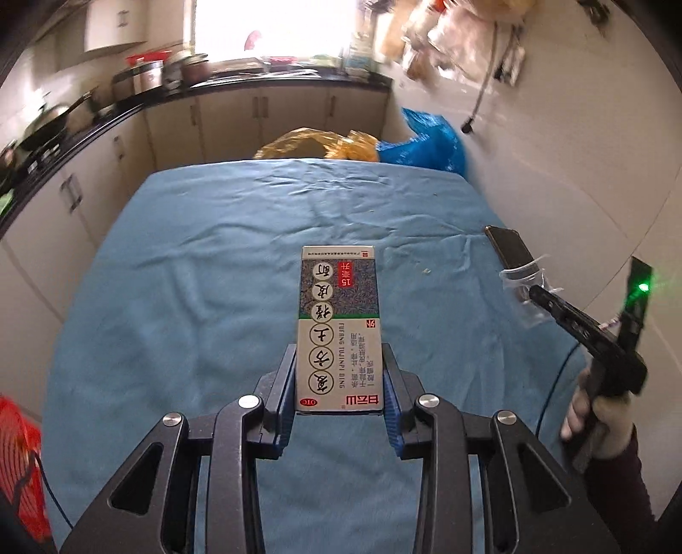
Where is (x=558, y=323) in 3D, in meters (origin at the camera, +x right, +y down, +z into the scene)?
(0.224, 0.041, 0.196)

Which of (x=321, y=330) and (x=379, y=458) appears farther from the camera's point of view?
(x=379, y=458)

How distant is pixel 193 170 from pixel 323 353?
0.496m

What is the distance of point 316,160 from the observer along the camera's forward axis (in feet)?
1.567

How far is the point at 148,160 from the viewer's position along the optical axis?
3.693ft

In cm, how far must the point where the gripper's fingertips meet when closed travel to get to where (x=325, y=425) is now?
9.6

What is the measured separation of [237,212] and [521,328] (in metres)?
0.415

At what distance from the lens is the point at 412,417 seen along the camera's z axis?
0.073 metres

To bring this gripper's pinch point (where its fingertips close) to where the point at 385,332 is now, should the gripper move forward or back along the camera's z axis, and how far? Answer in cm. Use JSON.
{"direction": "forward", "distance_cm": 11.9}

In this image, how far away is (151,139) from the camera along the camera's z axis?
108.7 centimetres

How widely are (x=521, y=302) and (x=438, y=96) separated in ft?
2.824

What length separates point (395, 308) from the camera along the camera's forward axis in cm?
27.0

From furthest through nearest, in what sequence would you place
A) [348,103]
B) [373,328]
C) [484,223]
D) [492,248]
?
1. [348,103]
2. [484,223]
3. [492,248]
4. [373,328]

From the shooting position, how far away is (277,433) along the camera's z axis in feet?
0.233

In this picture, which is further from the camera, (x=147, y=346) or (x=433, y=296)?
(x=433, y=296)

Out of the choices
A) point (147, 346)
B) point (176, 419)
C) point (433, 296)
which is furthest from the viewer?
point (433, 296)

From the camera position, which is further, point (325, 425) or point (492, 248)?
point (492, 248)

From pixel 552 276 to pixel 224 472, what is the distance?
62.1 cm

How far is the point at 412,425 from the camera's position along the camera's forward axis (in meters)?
0.071

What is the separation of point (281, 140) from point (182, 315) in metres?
0.844

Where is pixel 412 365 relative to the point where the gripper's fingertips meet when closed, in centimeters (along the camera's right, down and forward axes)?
(6.9, 4.1, 9.9)

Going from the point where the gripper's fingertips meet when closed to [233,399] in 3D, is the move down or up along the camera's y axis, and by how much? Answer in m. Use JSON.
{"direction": "down", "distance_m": 0.060}

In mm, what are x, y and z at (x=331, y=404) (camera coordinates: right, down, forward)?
(-3, 45, 91)

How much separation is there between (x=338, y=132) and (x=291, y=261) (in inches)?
52.14

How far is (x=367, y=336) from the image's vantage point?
104 millimetres

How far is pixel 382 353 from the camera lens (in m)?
0.106

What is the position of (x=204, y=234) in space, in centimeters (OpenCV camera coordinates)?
(-17.8, -6.5, 30.9)
